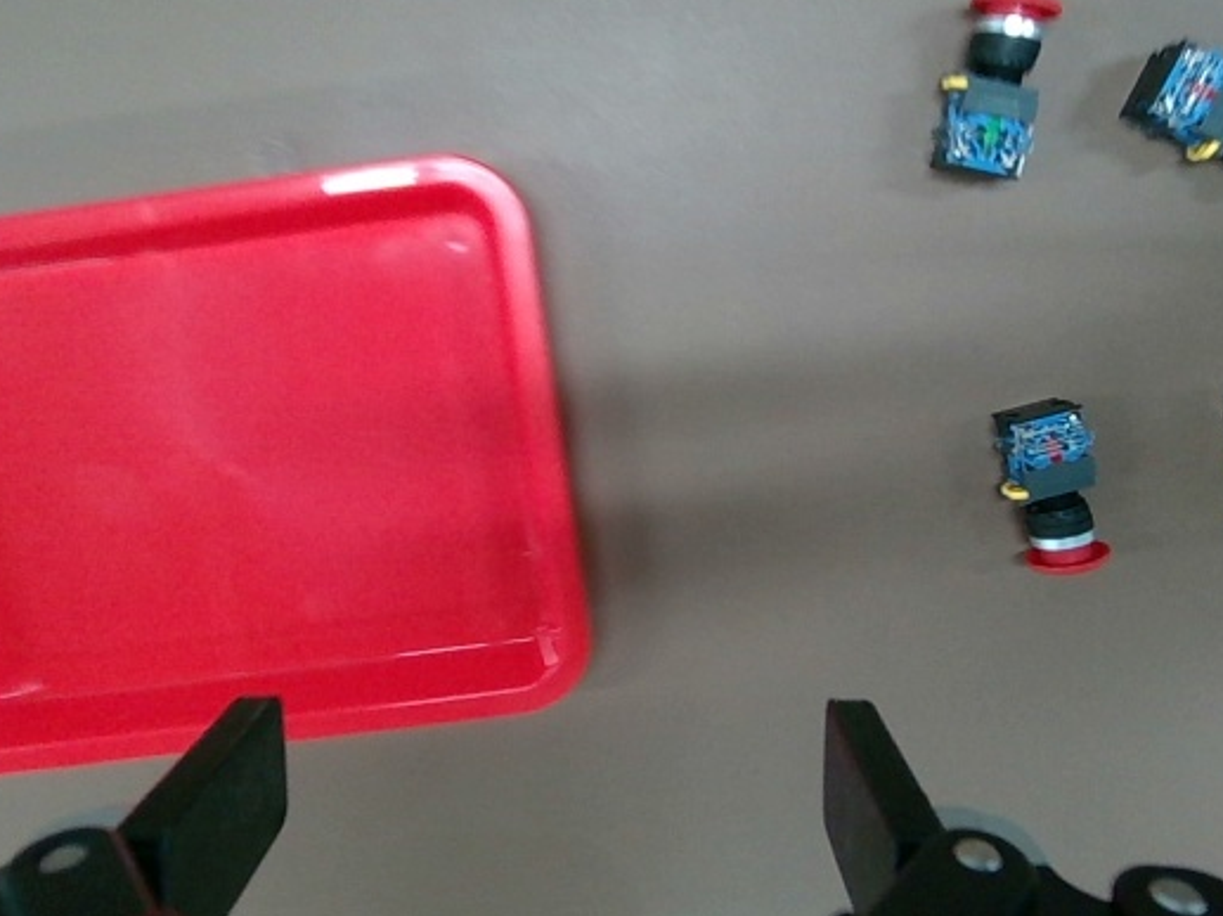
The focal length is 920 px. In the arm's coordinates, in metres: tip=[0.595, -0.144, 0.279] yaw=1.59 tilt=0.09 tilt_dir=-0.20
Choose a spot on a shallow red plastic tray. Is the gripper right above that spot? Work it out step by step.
Shallow red plastic tray: at (206, 446)
Where the gripper would land: (605, 398)
Error right in the picture ~ -0.195 m
Error up in the picture ~ -0.018 m
Picture right, in the arm's axes = (cos(yaw), sin(yaw)) = (cos(1.59), sin(1.59)) = (-0.019, 1.000)
Picture up, in the arm's axes = (-sin(yaw), cos(yaw)) = (-1.000, -0.019)
Move = error right * picture right + error up * picture up = -0.195 * (-0.019, 1.000) + (-0.018) * (-1.000, -0.019) = (0.022, -0.195) m
New position = tip + move = (0.595, -0.144) + (0.022, -0.195) = (0.617, -0.339) m
Length of the move = sqrt(0.022**2 + (-0.195)**2) = 0.196 m
Lined up (within 0.02 m)? 0.196 >= 0.02, so no
